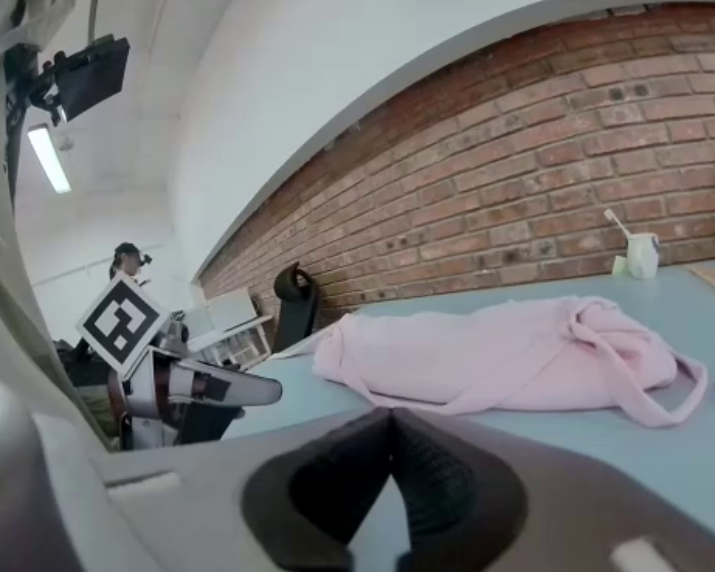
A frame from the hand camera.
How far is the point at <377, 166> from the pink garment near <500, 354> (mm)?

approximately 760 millimetres

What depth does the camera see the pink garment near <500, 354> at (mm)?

approximately 222 millimetres

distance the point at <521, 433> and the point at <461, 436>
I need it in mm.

approximately 165 millimetres

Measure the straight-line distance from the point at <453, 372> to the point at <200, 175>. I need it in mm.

approximately 2389 millimetres

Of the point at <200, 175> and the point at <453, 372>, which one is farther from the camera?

the point at <200, 175>

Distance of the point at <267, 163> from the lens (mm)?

approximately 1020 millimetres

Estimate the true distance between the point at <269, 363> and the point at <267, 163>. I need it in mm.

approximately 897 millimetres

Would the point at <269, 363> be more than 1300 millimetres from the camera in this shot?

no

